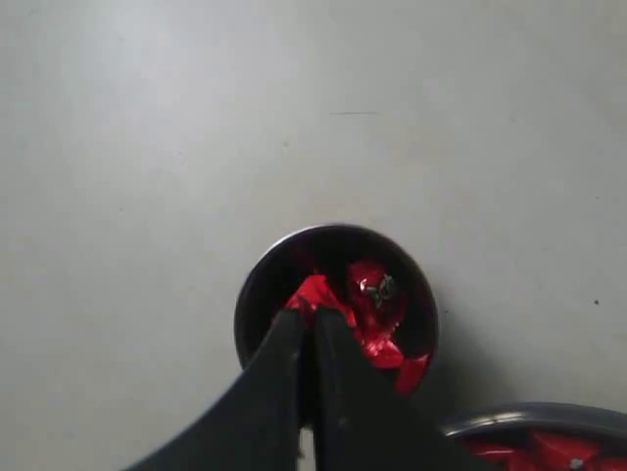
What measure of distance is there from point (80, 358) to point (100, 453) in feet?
0.152

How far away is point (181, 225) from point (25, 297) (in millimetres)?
90

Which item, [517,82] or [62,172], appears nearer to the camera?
[517,82]

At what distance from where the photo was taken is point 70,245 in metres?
0.254

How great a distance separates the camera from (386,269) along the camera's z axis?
0.172 metres

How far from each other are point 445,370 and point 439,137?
11.0 centimetres

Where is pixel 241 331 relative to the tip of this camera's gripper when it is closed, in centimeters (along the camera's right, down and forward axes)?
(-2.3, 0.7, 4.0)

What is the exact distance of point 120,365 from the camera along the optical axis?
0.241 metres

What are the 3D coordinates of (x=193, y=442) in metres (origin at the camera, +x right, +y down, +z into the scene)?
(-0.016, 0.030, 0.064)

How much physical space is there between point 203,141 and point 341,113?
0.073 m

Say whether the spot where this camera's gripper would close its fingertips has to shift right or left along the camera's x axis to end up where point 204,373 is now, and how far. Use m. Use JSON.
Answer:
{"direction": "left", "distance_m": 0.052}

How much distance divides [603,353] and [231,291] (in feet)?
0.562

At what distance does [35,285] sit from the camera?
0.829 feet

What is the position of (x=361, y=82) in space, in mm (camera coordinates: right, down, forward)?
(26, -67, 246)

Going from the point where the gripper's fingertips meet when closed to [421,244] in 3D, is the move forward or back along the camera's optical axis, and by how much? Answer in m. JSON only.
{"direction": "forward", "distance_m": 0.111}

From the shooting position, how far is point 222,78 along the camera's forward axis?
0.843 feet

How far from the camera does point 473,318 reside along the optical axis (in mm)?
223

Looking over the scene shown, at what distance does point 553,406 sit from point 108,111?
0.250 meters

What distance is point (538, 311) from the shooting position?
0.722 ft

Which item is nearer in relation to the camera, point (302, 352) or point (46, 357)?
point (302, 352)

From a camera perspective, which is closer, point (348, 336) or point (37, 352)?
point (348, 336)

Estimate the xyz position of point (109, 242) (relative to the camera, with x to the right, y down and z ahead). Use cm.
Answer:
(-10.5, 1.4, 25.1)

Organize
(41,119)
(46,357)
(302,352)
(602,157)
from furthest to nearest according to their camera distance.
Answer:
1. (41,119)
2. (46,357)
3. (602,157)
4. (302,352)

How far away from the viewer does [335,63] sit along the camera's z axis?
0.820 feet

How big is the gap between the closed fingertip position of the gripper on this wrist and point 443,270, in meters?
0.125

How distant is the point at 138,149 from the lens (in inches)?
10.11

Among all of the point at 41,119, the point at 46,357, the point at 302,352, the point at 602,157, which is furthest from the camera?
the point at 41,119
